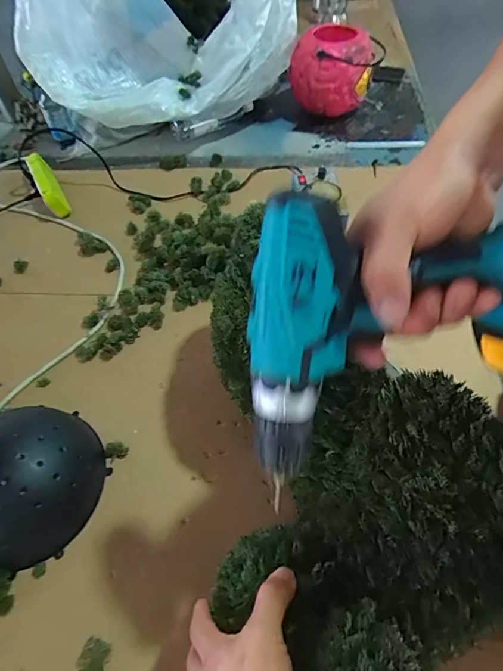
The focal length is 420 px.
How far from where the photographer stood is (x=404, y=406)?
1.183 ft

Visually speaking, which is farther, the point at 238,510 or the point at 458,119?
the point at 238,510

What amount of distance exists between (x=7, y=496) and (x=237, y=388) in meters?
0.287

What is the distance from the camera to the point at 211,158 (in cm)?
101.1

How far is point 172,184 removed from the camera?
100.4 cm

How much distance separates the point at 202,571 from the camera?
1.667 ft

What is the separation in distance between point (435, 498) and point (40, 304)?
710 millimetres

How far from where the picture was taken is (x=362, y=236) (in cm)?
26.5

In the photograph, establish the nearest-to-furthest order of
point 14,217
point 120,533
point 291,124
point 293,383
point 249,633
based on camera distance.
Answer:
point 293,383 → point 249,633 → point 120,533 → point 14,217 → point 291,124

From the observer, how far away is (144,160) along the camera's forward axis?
1.025 m

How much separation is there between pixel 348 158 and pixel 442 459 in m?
0.831

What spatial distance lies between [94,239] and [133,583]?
62.3 centimetres

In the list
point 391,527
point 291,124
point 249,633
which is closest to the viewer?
point 249,633

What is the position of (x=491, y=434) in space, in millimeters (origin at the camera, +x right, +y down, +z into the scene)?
(190, 78, 334)

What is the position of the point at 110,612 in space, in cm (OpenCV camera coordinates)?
(-16.1, 31.5, 48.1)

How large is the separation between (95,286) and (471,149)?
0.676 meters

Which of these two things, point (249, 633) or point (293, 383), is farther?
point (249, 633)

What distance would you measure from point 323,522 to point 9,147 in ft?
3.868

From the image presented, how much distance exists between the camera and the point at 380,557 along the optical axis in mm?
342

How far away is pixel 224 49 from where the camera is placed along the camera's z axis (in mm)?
923

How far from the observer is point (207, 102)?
0.948 metres

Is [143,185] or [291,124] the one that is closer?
[143,185]

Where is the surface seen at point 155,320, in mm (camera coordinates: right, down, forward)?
(-164, -26, 725)
